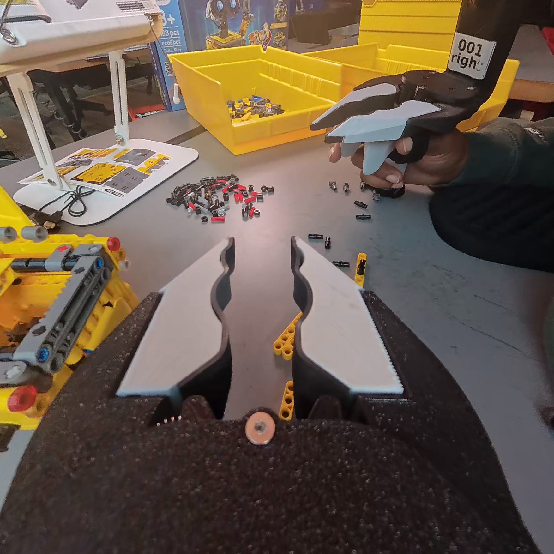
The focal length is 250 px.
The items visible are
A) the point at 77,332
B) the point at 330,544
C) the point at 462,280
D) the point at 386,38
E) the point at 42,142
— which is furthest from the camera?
the point at 386,38

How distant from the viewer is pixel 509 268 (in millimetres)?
254

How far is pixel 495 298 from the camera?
0.230m

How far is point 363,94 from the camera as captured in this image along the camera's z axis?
23.1 cm

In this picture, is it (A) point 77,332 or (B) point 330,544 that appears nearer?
(B) point 330,544

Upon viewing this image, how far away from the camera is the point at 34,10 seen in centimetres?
19.3

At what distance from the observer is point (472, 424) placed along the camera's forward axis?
6.0 centimetres

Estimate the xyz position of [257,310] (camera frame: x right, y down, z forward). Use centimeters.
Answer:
(-1.7, 2.8, 21.9)

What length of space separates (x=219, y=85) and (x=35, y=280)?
1.062ft

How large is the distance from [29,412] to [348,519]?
0.108m

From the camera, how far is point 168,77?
1.680 feet

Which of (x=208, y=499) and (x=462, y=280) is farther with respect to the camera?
(x=462, y=280)

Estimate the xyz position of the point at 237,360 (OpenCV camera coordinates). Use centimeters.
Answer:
(-3.0, 6.1, 19.1)

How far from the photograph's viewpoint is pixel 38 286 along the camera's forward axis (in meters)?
0.142

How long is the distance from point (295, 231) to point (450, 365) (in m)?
0.183

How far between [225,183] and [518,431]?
363 millimetres

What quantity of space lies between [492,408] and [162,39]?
719 mm

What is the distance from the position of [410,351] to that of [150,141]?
0.530 m

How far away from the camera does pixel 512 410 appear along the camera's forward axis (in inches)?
6.82

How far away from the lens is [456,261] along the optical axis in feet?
0.849

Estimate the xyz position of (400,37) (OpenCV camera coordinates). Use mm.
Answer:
(283, -554, 574)

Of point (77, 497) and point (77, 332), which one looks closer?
point (77, 497)

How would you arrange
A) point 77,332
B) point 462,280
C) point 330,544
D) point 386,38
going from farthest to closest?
point 386,38 > point 462,280 > point 77,332 > point 330,544
